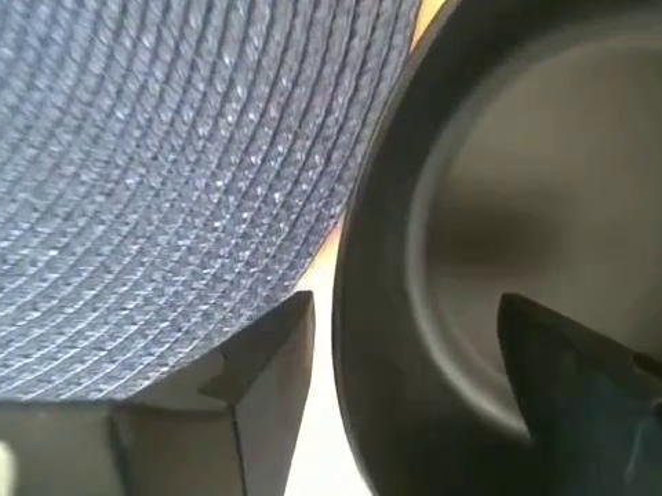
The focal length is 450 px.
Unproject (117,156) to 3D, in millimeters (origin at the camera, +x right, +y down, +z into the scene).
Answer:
(-56, -24, 121)

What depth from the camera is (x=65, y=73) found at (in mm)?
117

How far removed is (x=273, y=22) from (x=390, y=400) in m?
0.101

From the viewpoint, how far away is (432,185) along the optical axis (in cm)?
11.6

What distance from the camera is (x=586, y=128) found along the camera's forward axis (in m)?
0.113

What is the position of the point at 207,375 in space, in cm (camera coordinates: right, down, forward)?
(-1.8, 1.8, 6.6)

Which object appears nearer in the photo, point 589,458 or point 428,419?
point 589,458

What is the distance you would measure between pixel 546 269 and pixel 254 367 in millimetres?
91

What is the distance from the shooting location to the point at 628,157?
0.115m

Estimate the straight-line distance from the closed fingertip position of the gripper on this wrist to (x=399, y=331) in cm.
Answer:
1.2

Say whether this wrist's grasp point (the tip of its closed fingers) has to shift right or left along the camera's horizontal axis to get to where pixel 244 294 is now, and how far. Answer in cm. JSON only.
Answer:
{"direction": "left", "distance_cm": 4.2}

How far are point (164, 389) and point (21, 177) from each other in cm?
9.2

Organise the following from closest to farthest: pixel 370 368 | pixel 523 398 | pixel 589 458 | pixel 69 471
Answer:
1. pixel 69 471
2. pixel 589 458
3. pixel 523 398
4. pixel 370 368

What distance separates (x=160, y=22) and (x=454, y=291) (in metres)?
0.104

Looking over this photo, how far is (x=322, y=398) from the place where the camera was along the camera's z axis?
137mm

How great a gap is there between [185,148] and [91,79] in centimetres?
2.8

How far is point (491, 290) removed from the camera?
0.124m

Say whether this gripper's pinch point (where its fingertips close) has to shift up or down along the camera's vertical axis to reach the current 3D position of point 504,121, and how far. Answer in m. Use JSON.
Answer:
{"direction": "up", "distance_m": 0.050}

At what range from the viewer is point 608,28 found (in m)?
0.106

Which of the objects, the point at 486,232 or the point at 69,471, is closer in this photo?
the point at 69,471

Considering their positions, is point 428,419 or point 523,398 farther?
point 428,419

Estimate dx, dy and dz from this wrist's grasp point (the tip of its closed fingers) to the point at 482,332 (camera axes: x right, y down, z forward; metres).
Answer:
(0.026, 0.007, 0.019)

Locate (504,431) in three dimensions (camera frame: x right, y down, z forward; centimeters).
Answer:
(5.0, 5.3, 12.7)

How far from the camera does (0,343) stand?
0.132 meters

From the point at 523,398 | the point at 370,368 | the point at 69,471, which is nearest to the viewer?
the point at 69,471

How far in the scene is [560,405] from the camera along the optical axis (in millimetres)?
75
